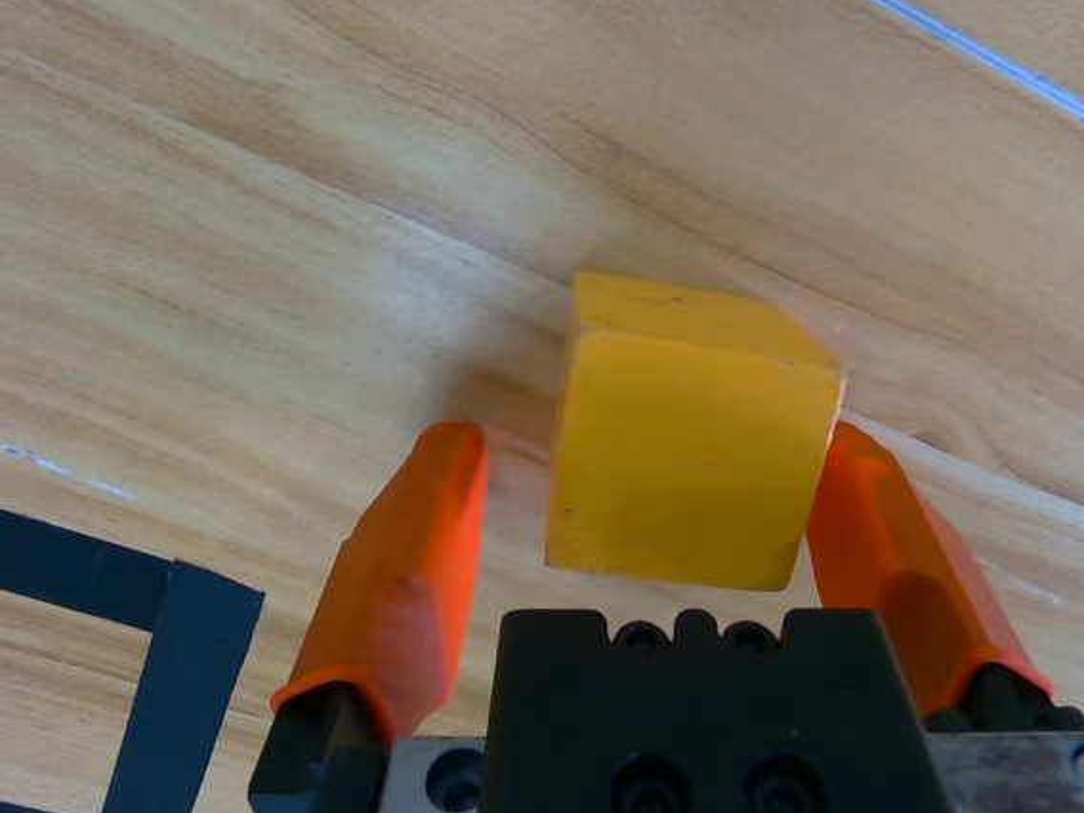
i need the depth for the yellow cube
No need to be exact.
In camera coordinates, the yellow cube has a depth of 0.11 metres.
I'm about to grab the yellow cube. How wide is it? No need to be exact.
In reality, the yellow cube is 0.04 metres wide.
